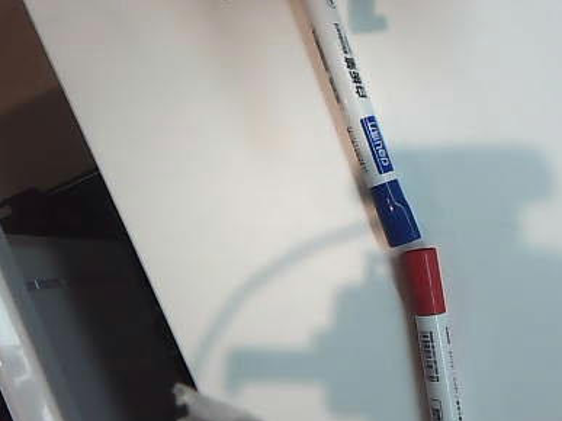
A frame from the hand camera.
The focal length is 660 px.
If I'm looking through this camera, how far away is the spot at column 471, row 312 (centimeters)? 33.0 centimeters.
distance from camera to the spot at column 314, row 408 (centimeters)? 33.9 centimeters.
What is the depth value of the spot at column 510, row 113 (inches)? 12.9 inches.
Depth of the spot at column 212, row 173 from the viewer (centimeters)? 34.4 centimeters.
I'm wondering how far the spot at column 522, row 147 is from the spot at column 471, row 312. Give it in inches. 3.4 inches.
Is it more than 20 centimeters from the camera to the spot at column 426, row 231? Yes.
